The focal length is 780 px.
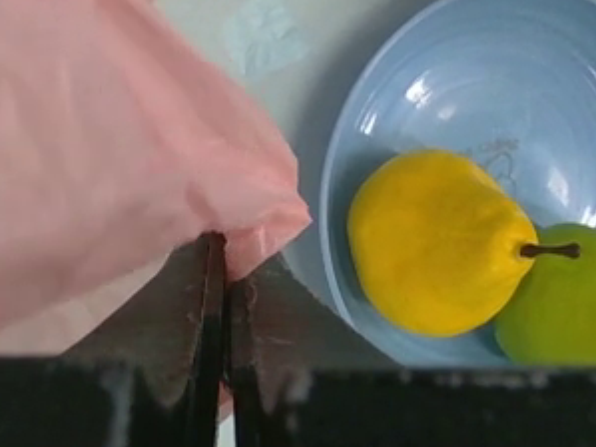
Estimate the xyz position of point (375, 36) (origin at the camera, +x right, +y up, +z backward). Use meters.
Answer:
(0.035, 0.084, -0.348)

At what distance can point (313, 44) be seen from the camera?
0.337m

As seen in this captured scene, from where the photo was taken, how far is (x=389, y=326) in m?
0.363

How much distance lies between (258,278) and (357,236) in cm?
21.7

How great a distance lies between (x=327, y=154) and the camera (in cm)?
32.8

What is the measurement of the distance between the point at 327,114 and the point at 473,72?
0.073 meters

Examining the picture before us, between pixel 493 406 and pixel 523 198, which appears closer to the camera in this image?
pixel 493 406

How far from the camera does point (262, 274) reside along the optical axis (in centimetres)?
11.0

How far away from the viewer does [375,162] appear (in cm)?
35.1

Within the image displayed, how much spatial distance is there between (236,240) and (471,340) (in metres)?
0.278

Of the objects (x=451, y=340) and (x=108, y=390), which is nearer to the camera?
(x=108, y=390)

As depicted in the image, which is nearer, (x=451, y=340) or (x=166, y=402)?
(x=166, y=402)

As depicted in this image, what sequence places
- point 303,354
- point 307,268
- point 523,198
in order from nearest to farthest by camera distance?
1. point 303,354
2. point 307,268
3. point 523,198

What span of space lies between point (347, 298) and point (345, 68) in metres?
0.101

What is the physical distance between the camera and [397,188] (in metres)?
0.317

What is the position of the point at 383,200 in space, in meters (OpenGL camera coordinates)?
(0.034, 0.010, -0.318)

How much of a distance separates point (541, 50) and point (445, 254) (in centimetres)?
13.4

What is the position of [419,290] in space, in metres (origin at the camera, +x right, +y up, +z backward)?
(0.045, -0.024, -0.303)

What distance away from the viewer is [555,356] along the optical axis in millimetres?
331

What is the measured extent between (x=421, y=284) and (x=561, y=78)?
0.146 meters

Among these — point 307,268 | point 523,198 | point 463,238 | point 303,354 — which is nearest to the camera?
point 303,354

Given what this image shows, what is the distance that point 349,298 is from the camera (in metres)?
0.352

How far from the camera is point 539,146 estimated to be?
1.263ft
